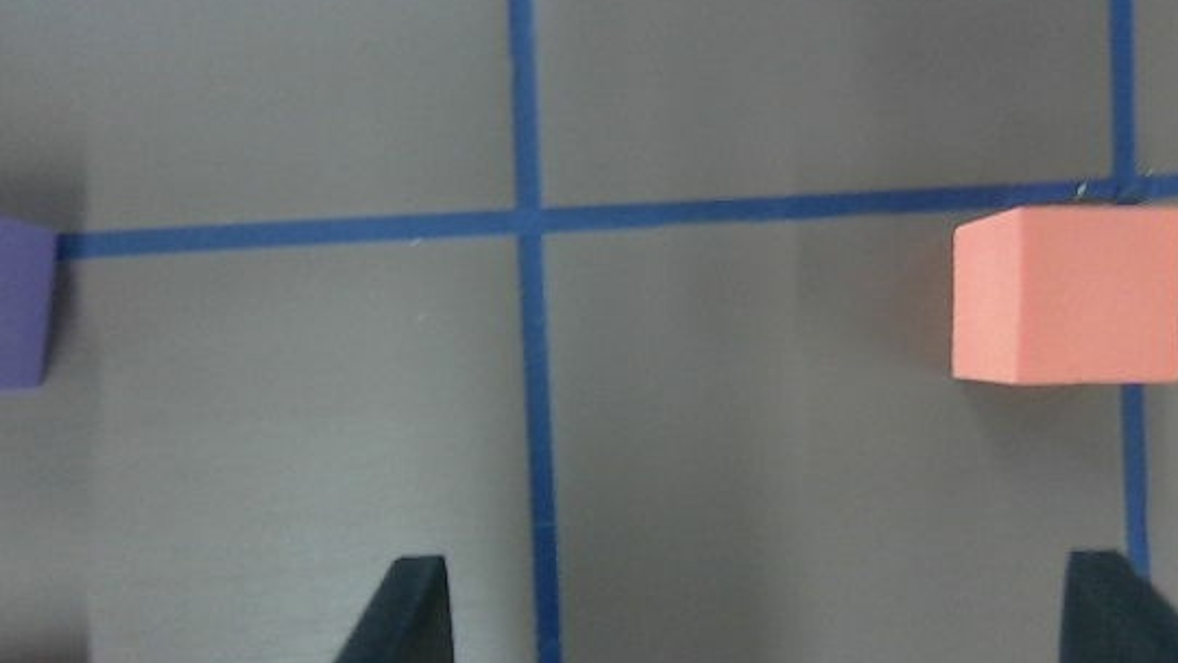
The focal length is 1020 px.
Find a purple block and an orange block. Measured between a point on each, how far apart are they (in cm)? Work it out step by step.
Purple block: at (11, 256), depth ≈ 35.4 cm
Orange block: at (1067, 291), depth ≈ 35.3 cm
Difference across the image ≈ 36.7 cm
Depth difference = 35.4 - 35.3 = 0.1 cm
Total distance = √(difference across the image² + depth difference²) = √(36.7² + 0.1²) = 36.7 cm
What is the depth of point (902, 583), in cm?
41.0
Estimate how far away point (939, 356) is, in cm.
41.2
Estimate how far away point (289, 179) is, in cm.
39.2
